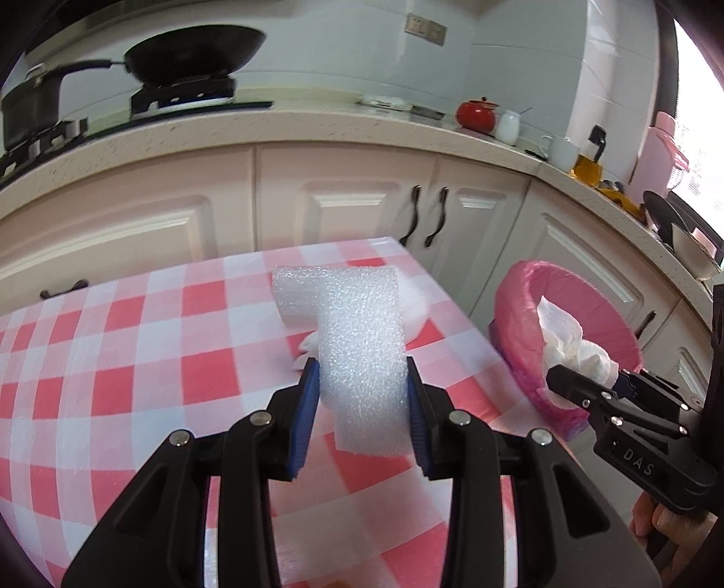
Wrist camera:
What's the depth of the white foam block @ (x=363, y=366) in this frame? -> 4.5 in
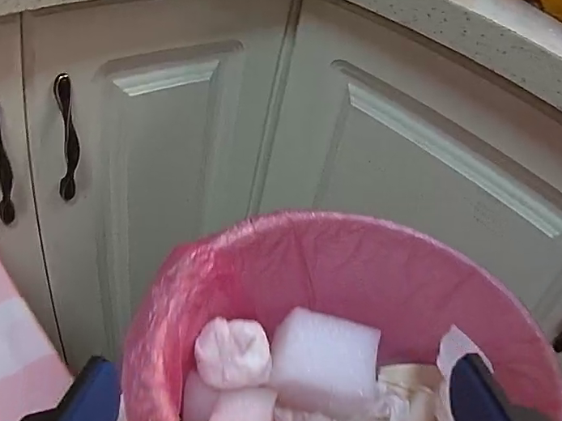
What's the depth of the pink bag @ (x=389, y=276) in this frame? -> 13.9 in
